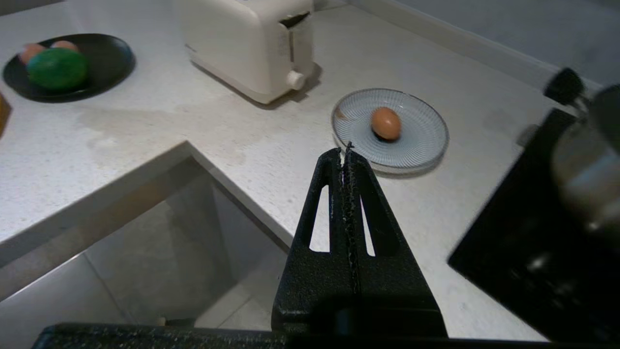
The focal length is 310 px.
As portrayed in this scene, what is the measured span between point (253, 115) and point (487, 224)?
0.391 metres

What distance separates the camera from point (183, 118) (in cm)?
51.5

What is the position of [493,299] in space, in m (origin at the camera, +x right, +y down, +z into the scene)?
(0.208, 0.143, 0.355)

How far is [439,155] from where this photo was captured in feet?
1.540

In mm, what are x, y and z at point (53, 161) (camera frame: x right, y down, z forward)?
(-371, -20, 445)

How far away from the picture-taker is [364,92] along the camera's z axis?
543 millimetres

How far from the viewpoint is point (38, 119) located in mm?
495

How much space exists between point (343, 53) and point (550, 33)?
40.2 cm

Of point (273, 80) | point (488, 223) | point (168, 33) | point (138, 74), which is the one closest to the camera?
point (488, 223)

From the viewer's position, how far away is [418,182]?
1.516 ft

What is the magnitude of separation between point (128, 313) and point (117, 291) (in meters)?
0.106

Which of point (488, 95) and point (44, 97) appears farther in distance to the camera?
point (488, 95)

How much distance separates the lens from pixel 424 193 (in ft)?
1.480

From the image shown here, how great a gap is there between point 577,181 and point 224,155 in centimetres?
47.3

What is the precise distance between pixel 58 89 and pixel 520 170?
0.753 metres

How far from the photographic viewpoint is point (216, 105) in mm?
539

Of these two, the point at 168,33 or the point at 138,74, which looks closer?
the point at 138,74

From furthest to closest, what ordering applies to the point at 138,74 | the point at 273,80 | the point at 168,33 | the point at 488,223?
the point at 168,33
the point at 138,74
the point at 273,80
the point at 488,223

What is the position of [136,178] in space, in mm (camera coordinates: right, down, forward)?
(-257, 4, 455)

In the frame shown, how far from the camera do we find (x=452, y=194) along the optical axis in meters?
0.453

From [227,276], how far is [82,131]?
3.062ft

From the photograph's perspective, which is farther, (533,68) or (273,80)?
(533,68)

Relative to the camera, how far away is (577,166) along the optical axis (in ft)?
1.278
